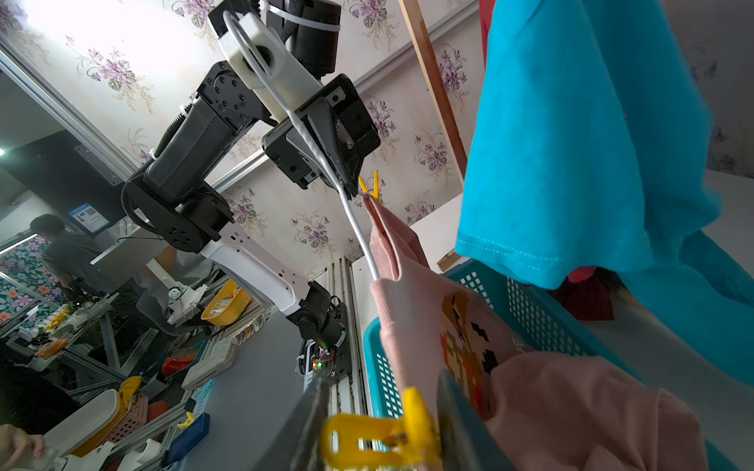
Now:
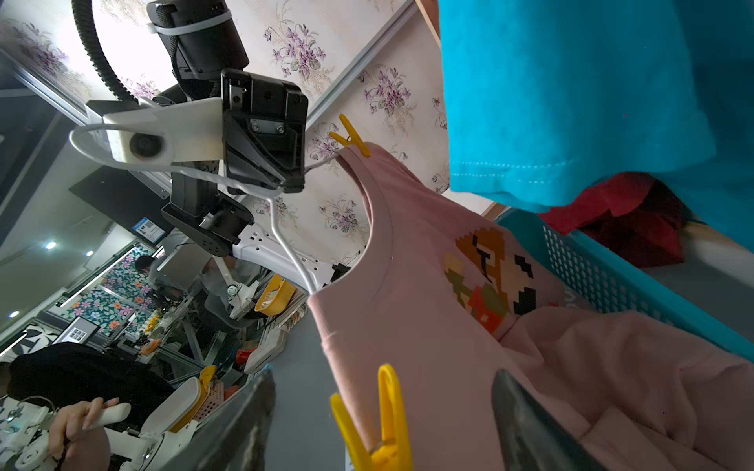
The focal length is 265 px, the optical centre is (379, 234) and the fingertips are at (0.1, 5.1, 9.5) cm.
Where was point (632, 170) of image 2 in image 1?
[599, 266]
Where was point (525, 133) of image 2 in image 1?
[531, 231]
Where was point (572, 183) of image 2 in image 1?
[560, 274]
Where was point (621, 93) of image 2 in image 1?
[599, 214]
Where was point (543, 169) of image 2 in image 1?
[540, 260]
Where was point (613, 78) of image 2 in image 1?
[595, 204]
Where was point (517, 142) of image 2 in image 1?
[522, 235]
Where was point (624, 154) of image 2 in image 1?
[595, 255]
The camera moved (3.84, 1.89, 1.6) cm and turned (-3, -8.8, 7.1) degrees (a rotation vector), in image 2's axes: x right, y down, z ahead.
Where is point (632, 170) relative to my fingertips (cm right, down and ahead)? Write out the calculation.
Same point in image 1: (599, 266)
Lens distortion: small, but non-square pixels can throw off triangulation
Estimated depth ≈ 11.4 cm
Right of the camera ≈ 10.9 cm
Down from the camera ≈ -2.6 cm
From the fingertips = (right, down, depth) − fingertips = (10.9, -2.6, 11.4) − (0.1, 5.1, 9.5) = (10.8, -7.7, 1.9) cm
If I closed now, would that point be between the fingertips? no
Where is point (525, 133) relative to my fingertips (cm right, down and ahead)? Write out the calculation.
Same point in image 1: (531, 231)
Lens distortion: small
Without the rotation = (531, 231) rotated by (3, 8.8, -7.1) degrees = (589, 192)
Shift in x = 589 − 525 = 64 px
Pixels from centre = 589 − 379 = 210 px
Depth = (focal length × move right − pixels from centre × move ahead) / shift = (265 × 3.84 − 210 × 1.6) / 64 = (1017.6 − 336) / 64 = 681.6 / 64 = 10.7 cm
Right of the camera ≈ 5.9 cm
Down from the camera ≈ -3.8 cm
From the fingertips = (right, down, depth) − fingertips = (5.9, -3.8, 10.7) − (0.1, 5.1, 9.5) = (5.8, -8.9, 1.2) cm
If I closed now, would that point be between the fingertips? no
